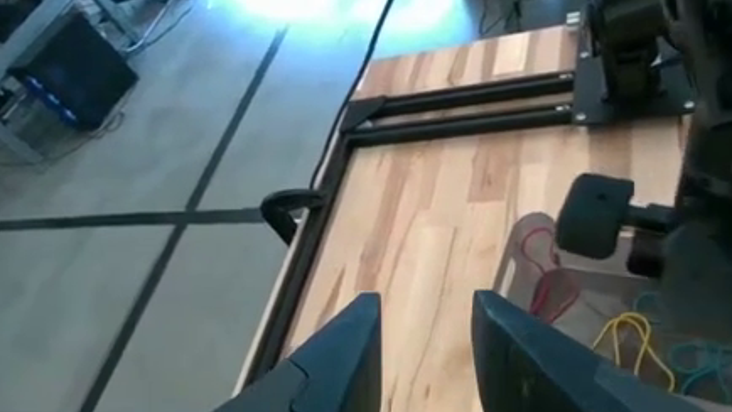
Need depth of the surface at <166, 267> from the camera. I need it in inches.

The depth is 89.0 in.

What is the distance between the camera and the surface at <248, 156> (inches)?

Its depth is about 99.0 in.

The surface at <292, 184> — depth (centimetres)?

Somewhere near 224.3 cm.

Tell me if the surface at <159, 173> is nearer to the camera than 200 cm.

No

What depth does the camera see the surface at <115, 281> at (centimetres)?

236.5 cm or so.

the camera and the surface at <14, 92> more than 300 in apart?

No

